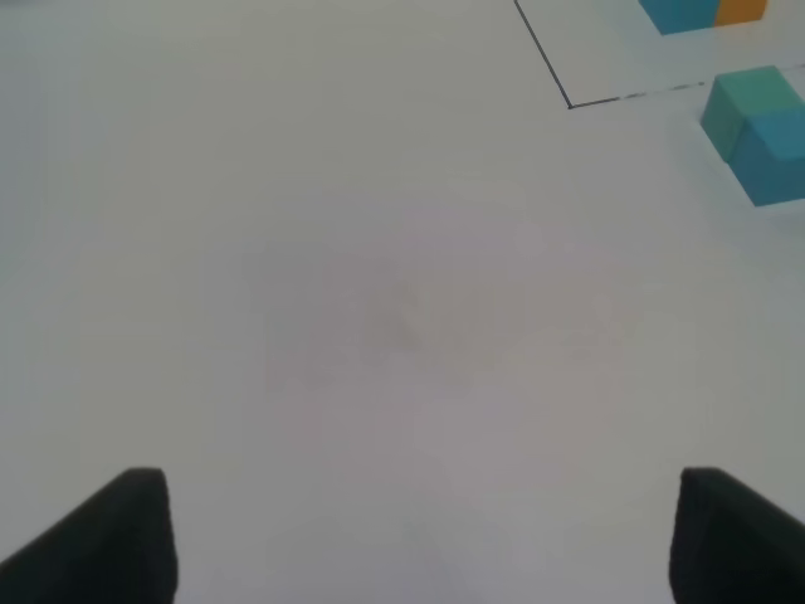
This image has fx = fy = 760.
Sideways adjustment for the teal-green cube at (742, 95)? (Unit: millimetres) right by 206 millimeters
Along the gripper's pointing direction, would the teal-green cube at (742, 95) lie beyond a 200 millimeters advance? Answer yes or no. yes
Tell me whether the teal-green cube at (742, 95) is above or below the gripper axis in the wrist view, and how far. (Unit: millimetres) up by 9 millimeters
